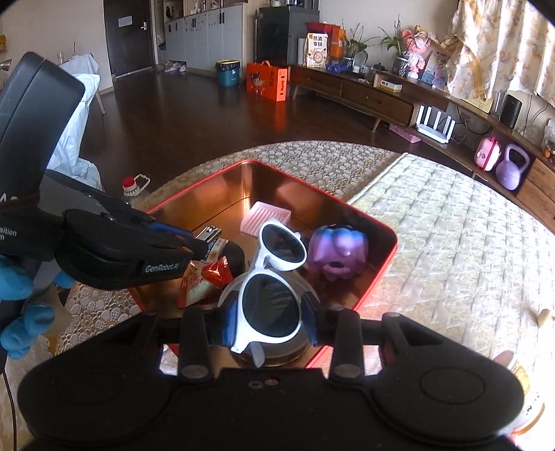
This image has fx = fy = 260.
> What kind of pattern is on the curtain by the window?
a floral print
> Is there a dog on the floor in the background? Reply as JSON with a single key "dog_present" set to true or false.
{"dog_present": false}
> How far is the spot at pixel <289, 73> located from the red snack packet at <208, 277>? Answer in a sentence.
My estimate is 225.9 centimeters.
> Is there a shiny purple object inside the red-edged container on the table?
Yes, there is a shiny purple object inside it.
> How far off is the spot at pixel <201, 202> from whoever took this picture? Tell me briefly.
Roughly 26.0 centimeters from the viewpoint.
